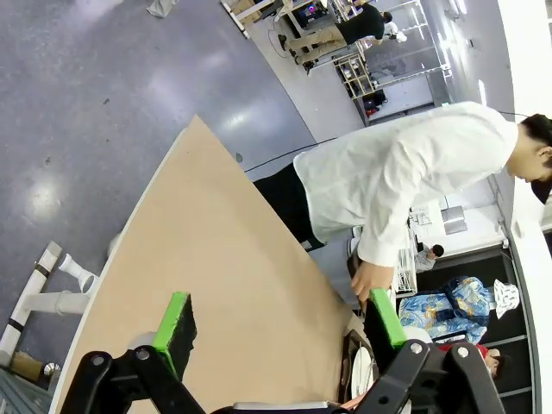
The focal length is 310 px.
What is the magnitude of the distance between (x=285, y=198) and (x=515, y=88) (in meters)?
4.23

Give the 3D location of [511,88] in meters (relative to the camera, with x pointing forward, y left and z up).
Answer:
(3.131, -3.206, 1.678)

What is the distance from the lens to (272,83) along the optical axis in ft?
9.81

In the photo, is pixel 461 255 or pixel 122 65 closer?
pixel 122 65

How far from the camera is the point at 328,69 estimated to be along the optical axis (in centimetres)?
553.2

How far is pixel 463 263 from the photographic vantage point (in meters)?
4.10

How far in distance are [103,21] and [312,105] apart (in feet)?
10.16

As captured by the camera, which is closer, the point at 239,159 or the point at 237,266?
the point at 237,266

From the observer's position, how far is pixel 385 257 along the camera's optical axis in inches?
25.47

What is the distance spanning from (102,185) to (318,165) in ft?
2.98

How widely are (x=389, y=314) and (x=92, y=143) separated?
4.521 feet

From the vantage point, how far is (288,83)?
3424 mm

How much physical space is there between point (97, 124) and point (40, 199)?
0.45 metres

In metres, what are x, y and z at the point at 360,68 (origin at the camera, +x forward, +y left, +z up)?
(5.789, -1.753, 2.940)

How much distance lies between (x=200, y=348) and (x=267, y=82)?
9.547ft

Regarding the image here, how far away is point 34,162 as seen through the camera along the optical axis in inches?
36.01

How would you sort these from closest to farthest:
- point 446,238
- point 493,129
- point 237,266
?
point 237,266, point 493,129, point 446,238

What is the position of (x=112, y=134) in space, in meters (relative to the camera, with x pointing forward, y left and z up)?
(1.268, 0.743, 0.353)

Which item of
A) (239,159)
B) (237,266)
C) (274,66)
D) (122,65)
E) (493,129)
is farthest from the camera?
(274,66)

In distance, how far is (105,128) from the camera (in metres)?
1.24

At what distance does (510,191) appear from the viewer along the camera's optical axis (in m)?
3.56

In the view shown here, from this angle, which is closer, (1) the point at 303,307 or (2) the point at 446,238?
(1) the point at 303,307

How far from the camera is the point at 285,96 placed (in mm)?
3199
